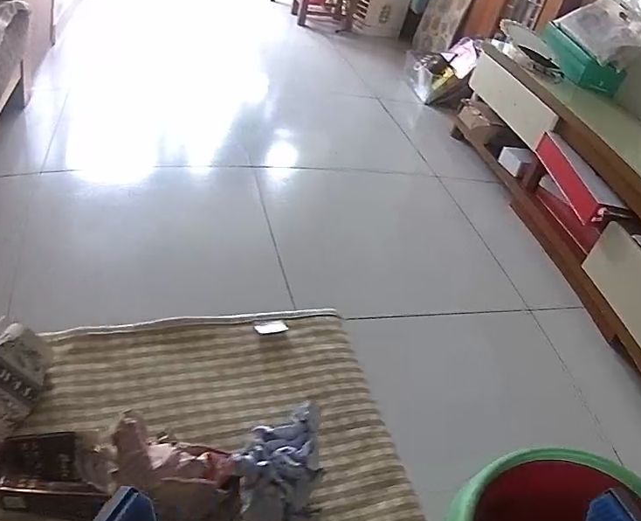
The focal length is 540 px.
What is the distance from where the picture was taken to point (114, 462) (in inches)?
10.68

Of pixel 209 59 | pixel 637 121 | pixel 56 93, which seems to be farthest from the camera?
pixel 209 59

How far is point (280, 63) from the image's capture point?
222.3 centimetres

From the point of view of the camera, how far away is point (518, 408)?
1.011 meters

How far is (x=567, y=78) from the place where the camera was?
161.4 cm

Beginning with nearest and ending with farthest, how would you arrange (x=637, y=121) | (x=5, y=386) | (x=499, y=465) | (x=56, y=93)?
(x=5, y=386)
(x=499, y=465)
(x=637, y=121)
(x=56, y=93)

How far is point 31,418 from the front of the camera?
0.326m

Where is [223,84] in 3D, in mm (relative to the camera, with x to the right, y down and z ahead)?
(-370, -667, 1928)

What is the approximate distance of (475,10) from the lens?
2327 mm

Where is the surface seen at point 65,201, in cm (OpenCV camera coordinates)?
(-63.6, -16.5, 123.6)

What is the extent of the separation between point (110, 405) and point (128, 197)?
1.027 meters

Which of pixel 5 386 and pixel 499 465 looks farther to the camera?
pixel 499 465

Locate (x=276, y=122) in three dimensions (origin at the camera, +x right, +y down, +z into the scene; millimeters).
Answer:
(-150, -459, 1747)

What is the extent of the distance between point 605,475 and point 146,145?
1433 mm

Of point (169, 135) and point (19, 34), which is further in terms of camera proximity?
point (169, 135)

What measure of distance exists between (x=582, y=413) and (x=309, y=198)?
0.869m

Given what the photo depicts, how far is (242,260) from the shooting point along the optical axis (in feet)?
3.893

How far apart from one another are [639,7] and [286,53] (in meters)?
1.502

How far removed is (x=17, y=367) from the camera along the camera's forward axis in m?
0.320

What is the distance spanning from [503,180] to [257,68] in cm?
110.6

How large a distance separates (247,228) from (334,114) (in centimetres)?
79.7

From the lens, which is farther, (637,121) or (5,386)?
(637,121)

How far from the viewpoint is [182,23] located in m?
2.490
